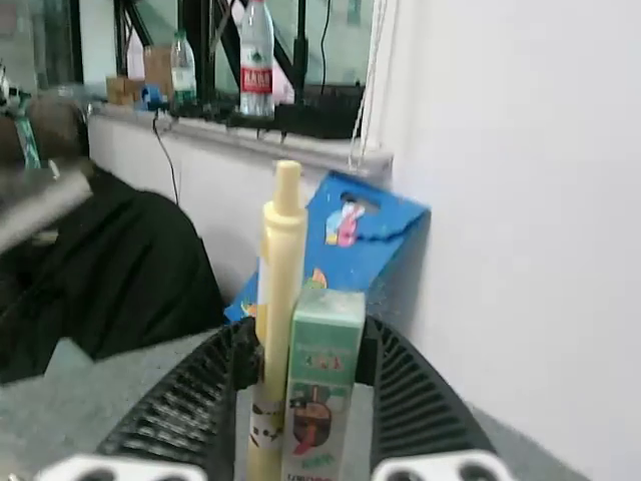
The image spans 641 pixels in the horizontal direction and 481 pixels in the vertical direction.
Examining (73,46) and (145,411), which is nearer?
(145,411)

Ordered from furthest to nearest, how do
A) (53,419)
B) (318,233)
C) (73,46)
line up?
1. (73,46)
2. (318,233)
3. (53,419)

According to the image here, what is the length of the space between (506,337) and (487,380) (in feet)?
0.190

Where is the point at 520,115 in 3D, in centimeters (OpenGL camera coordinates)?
(18.7, 12.4, -44.8)

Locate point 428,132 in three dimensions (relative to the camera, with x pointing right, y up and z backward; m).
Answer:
(0.116, 0.129, -0.537)

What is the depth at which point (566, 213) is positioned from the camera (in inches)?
16.54

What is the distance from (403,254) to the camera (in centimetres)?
57.9

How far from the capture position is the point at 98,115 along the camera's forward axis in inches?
75.06

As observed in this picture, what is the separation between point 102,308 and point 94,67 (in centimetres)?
209.9

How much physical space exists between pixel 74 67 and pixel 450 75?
2.619m

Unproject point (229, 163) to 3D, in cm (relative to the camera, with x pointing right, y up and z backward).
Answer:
(-22.2, 17.0, -99.6)

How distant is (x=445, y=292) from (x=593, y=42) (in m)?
0.288

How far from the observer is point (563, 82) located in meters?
0.413

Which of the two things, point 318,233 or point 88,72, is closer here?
point 318,233

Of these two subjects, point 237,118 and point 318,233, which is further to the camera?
point 237,118

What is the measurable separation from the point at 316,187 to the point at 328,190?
80mm

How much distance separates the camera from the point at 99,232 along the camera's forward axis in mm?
896

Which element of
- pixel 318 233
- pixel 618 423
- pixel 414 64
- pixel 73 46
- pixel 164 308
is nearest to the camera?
pixel 618 423

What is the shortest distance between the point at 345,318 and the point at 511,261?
1.290ft

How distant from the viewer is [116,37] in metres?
2.338

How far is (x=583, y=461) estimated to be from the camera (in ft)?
1.401

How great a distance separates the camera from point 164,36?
209.5cm

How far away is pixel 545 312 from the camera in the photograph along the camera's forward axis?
0.443m
